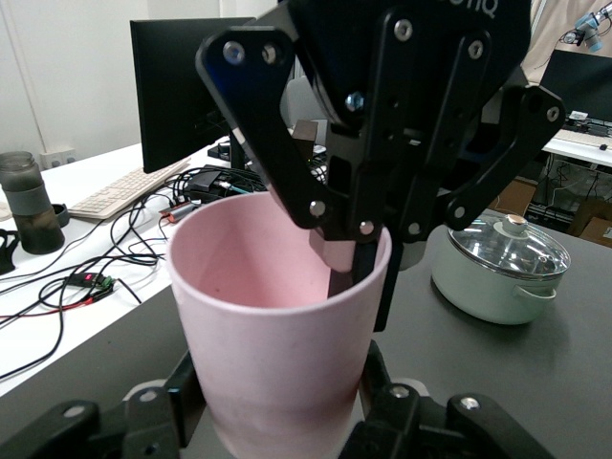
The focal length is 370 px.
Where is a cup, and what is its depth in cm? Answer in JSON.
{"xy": [279, 349], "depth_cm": 8.7}
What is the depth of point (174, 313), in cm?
69.6
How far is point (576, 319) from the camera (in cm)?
79.4
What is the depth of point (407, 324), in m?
0.731
